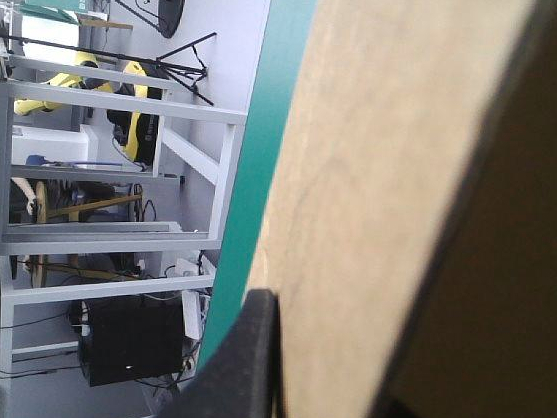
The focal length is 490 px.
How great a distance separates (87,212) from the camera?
3.631m

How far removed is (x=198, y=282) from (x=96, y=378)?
32.37 inches

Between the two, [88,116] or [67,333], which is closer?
[67,333]

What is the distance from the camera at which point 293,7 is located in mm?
410

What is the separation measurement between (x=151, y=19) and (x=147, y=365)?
2364mm

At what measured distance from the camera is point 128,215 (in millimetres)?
3775

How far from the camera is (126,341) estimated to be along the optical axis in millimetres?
2580

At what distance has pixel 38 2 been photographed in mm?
3287

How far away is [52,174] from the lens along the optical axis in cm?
324.6

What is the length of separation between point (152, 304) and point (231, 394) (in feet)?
8.751

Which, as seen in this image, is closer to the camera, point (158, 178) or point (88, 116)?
point (158, 178)

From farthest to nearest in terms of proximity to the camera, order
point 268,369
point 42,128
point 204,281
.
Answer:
point 42,128
point 204,281
point 268,369

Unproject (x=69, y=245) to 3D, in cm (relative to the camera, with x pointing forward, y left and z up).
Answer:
(228.3, 95.3, -16.6)

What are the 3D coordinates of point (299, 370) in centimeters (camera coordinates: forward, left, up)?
(8.7, -0.4, -2.8)

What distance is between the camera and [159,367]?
267.3 cm

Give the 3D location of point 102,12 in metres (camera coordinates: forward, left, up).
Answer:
(3.794, 1.347, 1.509)

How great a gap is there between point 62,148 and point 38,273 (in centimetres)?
142.6

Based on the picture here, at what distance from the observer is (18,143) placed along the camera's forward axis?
4.149 meters

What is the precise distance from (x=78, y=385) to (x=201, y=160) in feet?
5.187

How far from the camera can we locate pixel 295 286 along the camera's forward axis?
9.9 cm

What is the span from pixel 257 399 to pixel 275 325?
0.092ft

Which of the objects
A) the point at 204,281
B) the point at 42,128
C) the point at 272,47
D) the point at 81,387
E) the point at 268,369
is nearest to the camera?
the point at 268,369

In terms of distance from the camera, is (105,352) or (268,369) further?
(105,352)
